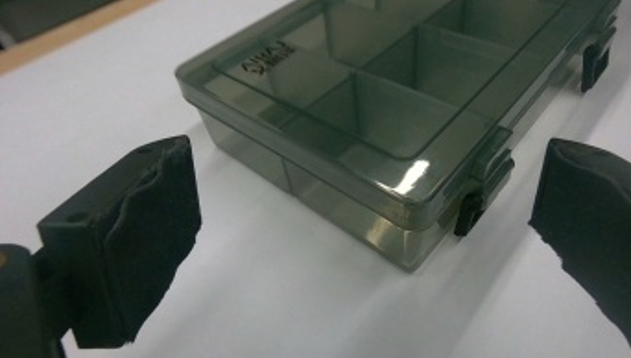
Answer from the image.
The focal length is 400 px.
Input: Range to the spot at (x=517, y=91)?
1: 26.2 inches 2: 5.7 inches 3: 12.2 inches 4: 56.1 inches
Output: 2
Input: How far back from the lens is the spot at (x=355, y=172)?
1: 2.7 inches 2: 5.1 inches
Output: 2
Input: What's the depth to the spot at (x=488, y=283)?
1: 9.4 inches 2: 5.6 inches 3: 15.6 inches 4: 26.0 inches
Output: 2
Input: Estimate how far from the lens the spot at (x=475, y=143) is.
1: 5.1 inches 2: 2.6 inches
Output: 1
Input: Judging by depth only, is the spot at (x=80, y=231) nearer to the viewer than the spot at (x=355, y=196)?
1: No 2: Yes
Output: 2
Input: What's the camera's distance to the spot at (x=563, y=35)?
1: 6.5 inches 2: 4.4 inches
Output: 1
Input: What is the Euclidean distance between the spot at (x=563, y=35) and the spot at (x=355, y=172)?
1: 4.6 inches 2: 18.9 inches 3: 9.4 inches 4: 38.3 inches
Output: 1
